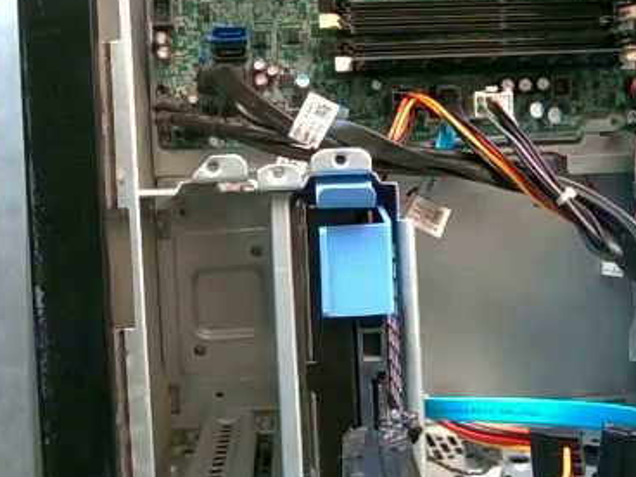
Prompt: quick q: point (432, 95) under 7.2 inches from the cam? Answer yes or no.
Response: no

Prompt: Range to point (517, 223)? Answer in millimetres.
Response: 362 millimetres

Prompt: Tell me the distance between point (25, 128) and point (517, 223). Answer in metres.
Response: 0.262 metres

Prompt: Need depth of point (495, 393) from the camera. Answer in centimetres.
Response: 36.7 centimetres

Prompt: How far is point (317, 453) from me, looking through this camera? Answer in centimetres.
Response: 20.5 centimetres

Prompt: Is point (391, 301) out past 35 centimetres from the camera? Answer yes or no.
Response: no

